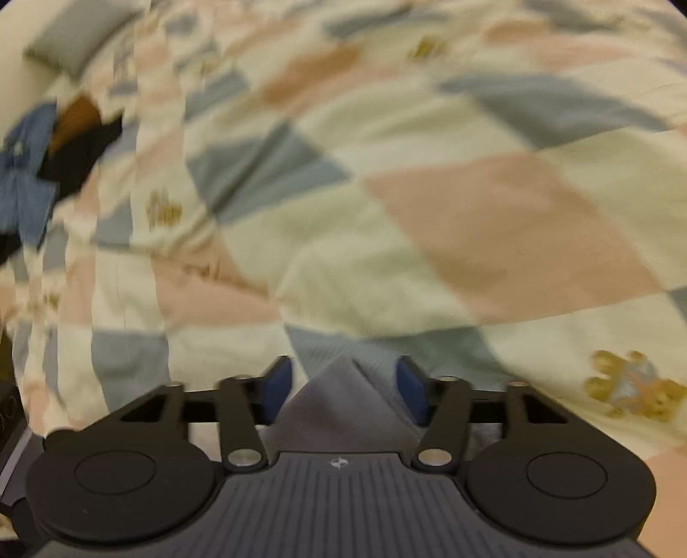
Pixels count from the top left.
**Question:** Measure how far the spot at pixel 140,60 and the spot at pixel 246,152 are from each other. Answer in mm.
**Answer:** 731 mm

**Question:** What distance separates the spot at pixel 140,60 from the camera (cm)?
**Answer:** 58.4 cm

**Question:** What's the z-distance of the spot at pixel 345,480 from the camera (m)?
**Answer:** 0.053 m

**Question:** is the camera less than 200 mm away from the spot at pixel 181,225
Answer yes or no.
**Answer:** no

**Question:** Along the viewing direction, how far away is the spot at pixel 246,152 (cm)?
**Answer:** 30.5 cm

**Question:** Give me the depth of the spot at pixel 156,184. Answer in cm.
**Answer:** 34.2 cm

